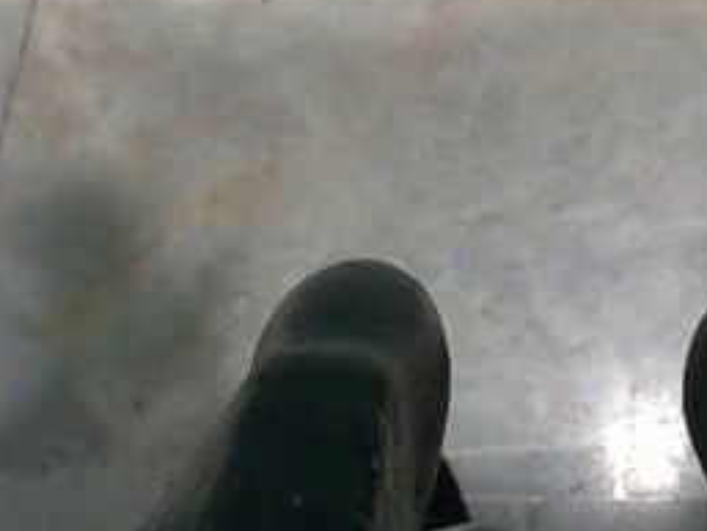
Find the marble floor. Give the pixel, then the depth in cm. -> column 510, row 116, 65.6 centimetres
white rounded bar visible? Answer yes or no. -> no
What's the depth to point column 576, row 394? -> 64.2 centimetres
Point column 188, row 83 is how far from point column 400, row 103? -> 12.5 centimetres
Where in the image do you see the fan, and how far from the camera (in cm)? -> not in this picture
